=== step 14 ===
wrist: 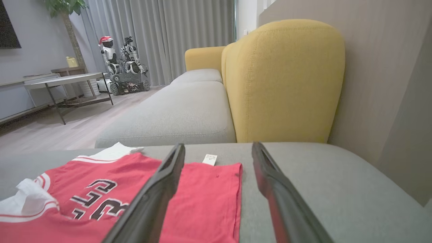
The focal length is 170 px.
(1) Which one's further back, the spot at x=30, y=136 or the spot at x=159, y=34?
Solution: spot at x=159, y=34
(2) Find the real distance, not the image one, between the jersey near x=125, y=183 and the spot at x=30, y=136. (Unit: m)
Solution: 2.11
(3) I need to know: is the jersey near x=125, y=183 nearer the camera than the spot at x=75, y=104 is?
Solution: Yes
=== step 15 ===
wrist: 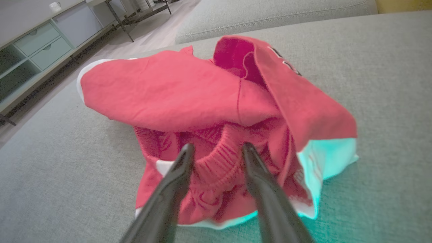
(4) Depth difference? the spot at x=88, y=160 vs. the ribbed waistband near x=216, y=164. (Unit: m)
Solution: 0.09
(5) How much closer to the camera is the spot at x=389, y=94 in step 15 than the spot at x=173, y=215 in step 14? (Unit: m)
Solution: 0.12
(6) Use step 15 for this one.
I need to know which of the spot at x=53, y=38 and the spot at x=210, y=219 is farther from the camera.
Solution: spot at x=53, y=38
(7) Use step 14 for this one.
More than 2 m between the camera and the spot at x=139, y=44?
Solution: Yes
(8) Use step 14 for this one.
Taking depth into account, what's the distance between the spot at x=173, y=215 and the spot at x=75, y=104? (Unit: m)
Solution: 2.78
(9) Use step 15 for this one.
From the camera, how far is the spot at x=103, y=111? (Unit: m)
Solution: 0.16
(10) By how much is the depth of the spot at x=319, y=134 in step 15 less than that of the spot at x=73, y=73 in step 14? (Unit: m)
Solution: 2.39
